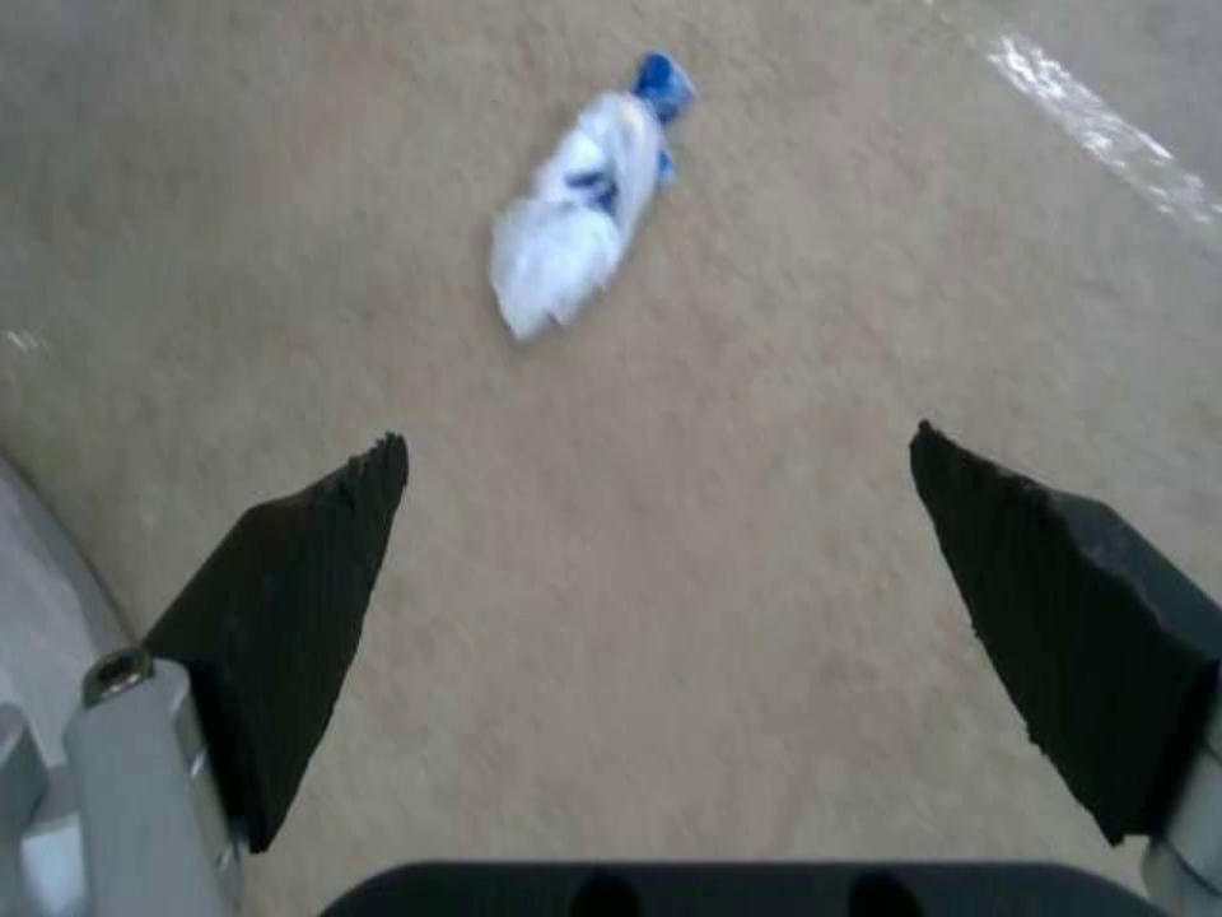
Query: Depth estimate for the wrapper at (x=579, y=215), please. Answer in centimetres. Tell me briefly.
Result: Looking through the camera, the wrapper at (x=579, y=215) is about 39.3 centimetres away.
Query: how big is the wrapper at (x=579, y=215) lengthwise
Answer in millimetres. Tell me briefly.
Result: Measured end to end, the wrapper at (x=579, y=215) is approximately 198 millimetres.
